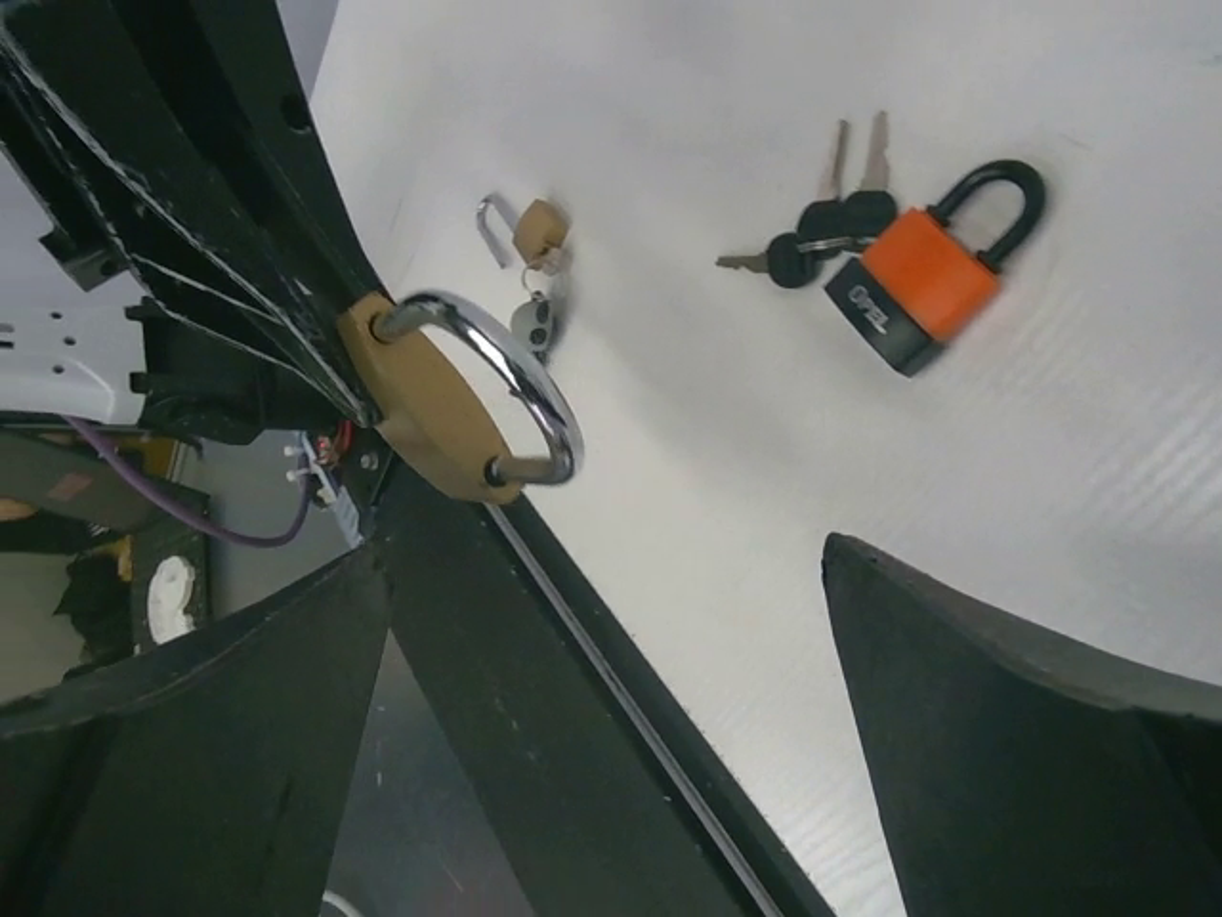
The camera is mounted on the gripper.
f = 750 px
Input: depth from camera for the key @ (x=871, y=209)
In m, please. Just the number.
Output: 0.276
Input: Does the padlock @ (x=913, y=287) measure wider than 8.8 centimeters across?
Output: no
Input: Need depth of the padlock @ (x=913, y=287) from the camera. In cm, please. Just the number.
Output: 25.0
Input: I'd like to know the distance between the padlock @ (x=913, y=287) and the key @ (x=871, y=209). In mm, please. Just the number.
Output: 44
